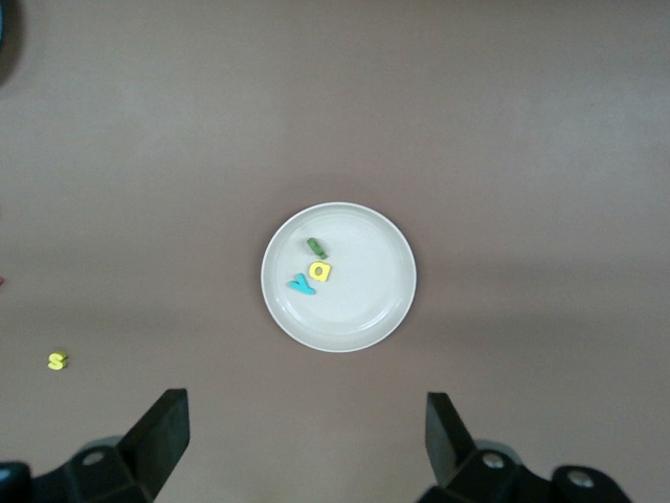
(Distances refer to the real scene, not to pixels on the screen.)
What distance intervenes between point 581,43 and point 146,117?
21.24 inches

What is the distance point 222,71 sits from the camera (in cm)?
49.5

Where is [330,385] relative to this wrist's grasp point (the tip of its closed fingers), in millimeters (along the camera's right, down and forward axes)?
(0, 127, 411)

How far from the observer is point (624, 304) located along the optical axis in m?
0.539

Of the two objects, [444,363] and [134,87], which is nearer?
[134,87]

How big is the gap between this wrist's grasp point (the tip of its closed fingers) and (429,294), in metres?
0.403

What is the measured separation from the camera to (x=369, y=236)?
20.65 inches

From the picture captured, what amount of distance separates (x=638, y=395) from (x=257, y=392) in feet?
1.766

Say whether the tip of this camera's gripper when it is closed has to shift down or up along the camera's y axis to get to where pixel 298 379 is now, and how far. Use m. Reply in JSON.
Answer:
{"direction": "down", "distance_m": 0.120}

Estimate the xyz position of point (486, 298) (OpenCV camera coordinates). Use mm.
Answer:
(199, 60, 543)

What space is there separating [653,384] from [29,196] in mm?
887

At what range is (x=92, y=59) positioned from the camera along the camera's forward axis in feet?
1.624

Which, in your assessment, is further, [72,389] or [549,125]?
[72,389]

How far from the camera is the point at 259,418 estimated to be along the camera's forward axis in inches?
23.15

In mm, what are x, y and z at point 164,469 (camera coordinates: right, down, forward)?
(-55, 69, 129)

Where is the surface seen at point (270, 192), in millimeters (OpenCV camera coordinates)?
(-86, -79, 523)

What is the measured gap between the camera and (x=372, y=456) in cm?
59.5

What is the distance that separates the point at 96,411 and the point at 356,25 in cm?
64.1

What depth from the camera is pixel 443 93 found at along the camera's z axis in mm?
494

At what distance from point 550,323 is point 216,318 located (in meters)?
0.457

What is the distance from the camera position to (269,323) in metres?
0.559

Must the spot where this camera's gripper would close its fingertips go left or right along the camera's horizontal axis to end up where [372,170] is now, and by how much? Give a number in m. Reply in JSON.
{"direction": "right", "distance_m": 0.055}

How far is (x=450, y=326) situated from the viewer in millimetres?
552

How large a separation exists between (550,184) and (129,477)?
21.30 inches

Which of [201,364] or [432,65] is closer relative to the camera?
[432,65]
